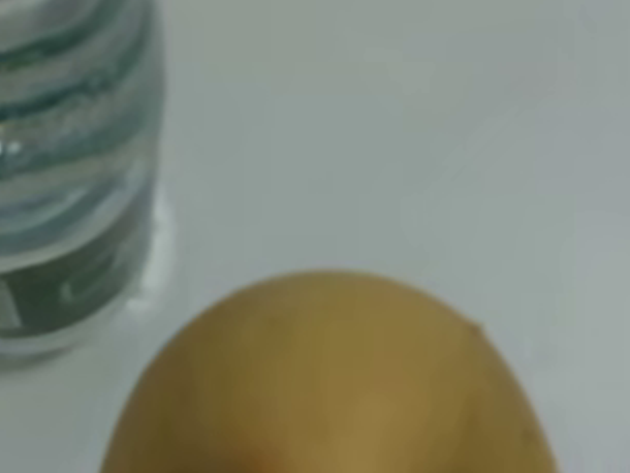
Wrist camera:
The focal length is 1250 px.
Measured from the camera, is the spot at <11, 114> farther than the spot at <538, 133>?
nope
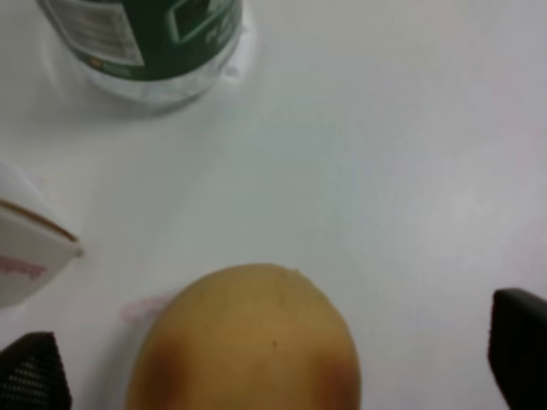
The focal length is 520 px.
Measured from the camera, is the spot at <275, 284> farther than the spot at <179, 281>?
nope
